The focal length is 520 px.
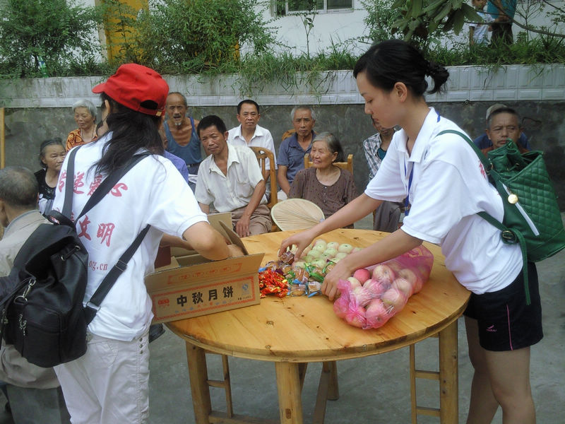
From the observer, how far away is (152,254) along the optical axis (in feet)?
5.54

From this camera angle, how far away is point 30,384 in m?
2.12

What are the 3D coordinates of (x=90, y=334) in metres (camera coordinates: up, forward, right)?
(-0.36, 1.53, -0.56)

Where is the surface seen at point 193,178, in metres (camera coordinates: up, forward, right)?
(0.29, 4.51, -0.77)

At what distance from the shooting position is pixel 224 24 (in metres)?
6.41

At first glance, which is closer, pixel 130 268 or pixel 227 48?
pixel 130 268

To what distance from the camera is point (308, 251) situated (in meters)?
2.15

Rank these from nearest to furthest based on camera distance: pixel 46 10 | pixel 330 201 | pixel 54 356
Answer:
pixel 54 356
pixel 330 201
pixel 46 10

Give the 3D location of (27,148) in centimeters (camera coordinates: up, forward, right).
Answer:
(85, 703, -341)

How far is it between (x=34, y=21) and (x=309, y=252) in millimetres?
6753

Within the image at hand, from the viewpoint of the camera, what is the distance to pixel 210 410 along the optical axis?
2168 mm

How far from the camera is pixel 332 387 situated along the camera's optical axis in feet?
8.61

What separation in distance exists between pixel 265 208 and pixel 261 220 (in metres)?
0.16

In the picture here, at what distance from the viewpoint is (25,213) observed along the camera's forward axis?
2.47 metres

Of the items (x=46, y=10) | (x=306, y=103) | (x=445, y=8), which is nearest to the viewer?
(x=445, y=8)

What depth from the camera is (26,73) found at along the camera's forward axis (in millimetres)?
7258

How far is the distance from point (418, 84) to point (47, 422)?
2.00 meters

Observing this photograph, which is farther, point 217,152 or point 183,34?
point 183,34

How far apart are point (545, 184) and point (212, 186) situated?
2651mm

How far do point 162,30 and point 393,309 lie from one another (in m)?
5.88

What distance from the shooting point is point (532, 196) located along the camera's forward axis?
1681 millimetres

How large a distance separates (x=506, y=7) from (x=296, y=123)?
2336 mm
